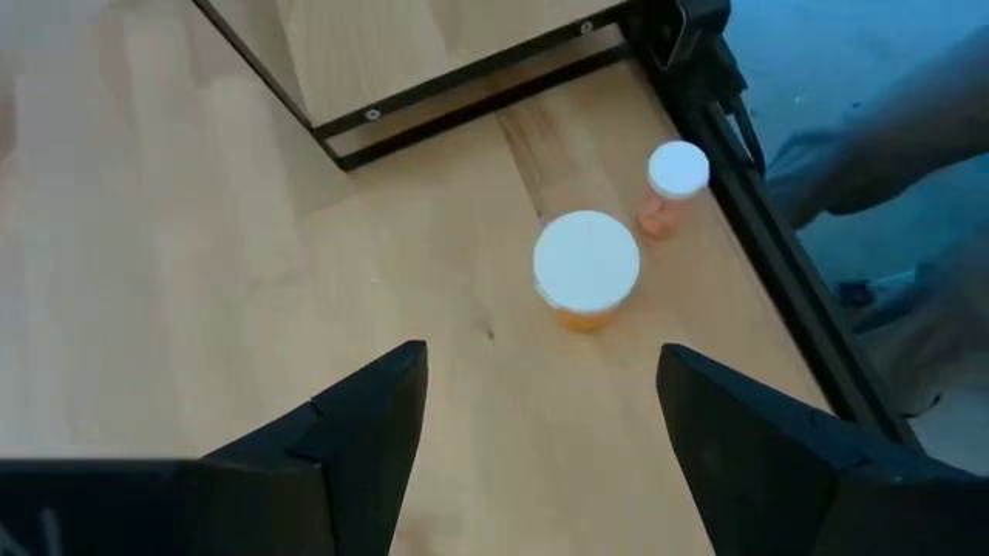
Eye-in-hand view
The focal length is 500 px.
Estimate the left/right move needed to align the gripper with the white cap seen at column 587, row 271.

That's 27 mm to the right.

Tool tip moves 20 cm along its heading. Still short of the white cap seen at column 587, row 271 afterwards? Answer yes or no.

no

